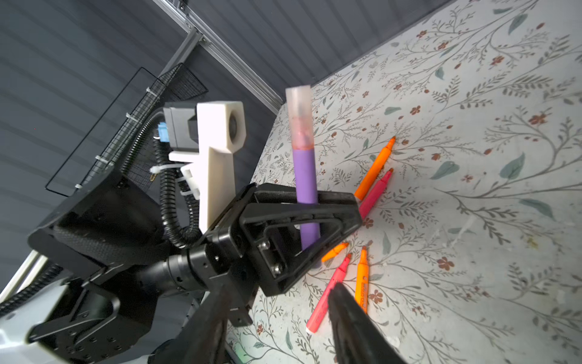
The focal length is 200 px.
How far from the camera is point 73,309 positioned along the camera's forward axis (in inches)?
7.26

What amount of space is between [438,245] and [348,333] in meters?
0.23

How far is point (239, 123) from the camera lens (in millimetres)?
151

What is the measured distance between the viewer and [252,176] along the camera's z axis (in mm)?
781

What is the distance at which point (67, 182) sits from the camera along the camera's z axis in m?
0.47

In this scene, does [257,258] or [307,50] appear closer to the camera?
[257,258]

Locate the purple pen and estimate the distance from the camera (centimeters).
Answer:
(305, 176), 13.7 centimeters

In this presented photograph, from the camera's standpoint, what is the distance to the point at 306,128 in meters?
0.13

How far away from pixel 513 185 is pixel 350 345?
0.27m

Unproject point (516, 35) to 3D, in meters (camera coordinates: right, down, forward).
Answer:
(0.328, -0.185, 0.283)

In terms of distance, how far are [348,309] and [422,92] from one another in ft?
1.32

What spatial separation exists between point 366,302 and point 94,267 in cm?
29.3

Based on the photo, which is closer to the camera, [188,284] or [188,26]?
[188,284]

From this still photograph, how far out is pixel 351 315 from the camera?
0.07m

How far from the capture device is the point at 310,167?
0.444ft

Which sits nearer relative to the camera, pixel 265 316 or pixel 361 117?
pixel 265 316

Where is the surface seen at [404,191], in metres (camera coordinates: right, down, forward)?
(0.183, 0.019, 0.298)

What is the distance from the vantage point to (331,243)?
144mm
